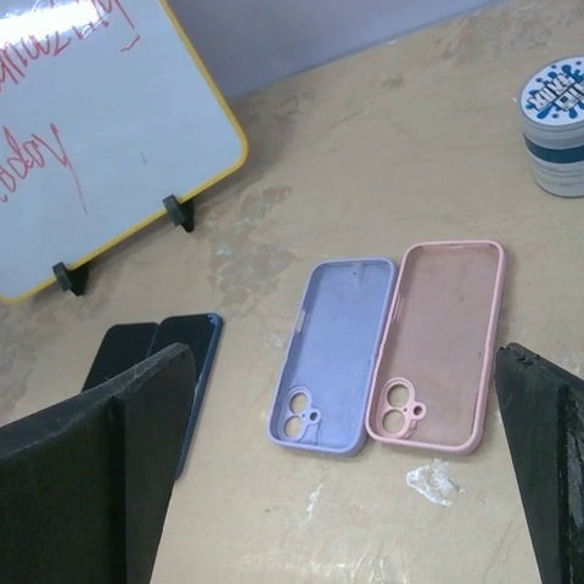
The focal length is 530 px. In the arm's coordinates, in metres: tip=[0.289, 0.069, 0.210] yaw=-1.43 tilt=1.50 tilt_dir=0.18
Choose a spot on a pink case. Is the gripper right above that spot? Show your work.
Pink case: at (432, 374)
Going straight down, the gripper lands at: (504, 504)
Gap right in the picture ≈ -0.034 m
Gap up in the picture ≈ 0.087 m
Picture right, in the arm's axes = (cos(yaw), sin(yaw)) = (cos(-1.43), sin(-1.43)) = (0.140, -0.990)
Picture up, in the arm's axes = (-sin(yaw), cos(yaw)) = (0.990, 0.140)
Move = gap right · picture right + gap up · picture up = -0.034 · (0.140, -0.990) + 0.087 · (0.990, 0.140) = (0.081, 0.046) m
New position = tip + move = (0.289, 0.069) + (0.081, 0.046) = (0.370, 0.115) m
Distance to move = √(0.081² + 0.046²) = 0.093 m
Lined up (within 0.02 m)? 0.093 ≥ 0.02, so no
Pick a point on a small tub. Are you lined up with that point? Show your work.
Small tub: at (574, 94)
Going straight down, the gripper lands at: (504, 504)
Gap right in the picture ≈ 0.096 m
Gap up in the picture ≈ 0.218 m
Picture right, in the arm's axes = (cos(yaw), sin(yaw)) = (cos(-1.43), sin(-1.43)) = (0.140, -0.990)
Picture up, in the arm's axes = (-sin(yaw), cos(yaw)) = (0.990, 0.140)
Move = gap right · picture right + gap up · picture up = 0.096 · (0.140, -0.990) + 0.218 · (0.990, 0.140) = (0.229, -0.065) m
New position = tip + move = (0.289, 0.069) + (0.229, -0.065) = (0.518, 0.004) m
Distance to move = √(0.229² + (-0.065)²) = 0.238 m
Lined up (within 0.02 m)? 0.238 ≥ 0.02, so no
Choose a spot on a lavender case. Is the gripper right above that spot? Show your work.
Lavender case: at (316, 416)
Going straight down, the gripper lands at: (504, 504)
Gap right in the picture ≈ -0.118 m
Gap up in the picture ≈ 0.069 m
Picture right, in the arm's axes = (cos(yaw), sin(yaw)) = (cos(-1.43), sin(-1.43)) = (0.140, -0.990)
Picture up, in the arm's axes = (-sin(yaw), cos(yaw)) = (0.990, 0.140)
Move = gap right · picture right + gap up · picture up = -0.118 · (0.140, -0.990) + 0.069 · (0.990, 0.140) = (0.052, 0.126) m
New position = tip + move = (0.289, 0.069) + (0.052, 0.126) = (0.341, 0.195) m
Distance to move = √(0.052² + 0.126²) = 0.136 m
Lined up (within 0.02 m)? 0.136 ≥ 0.02, so no
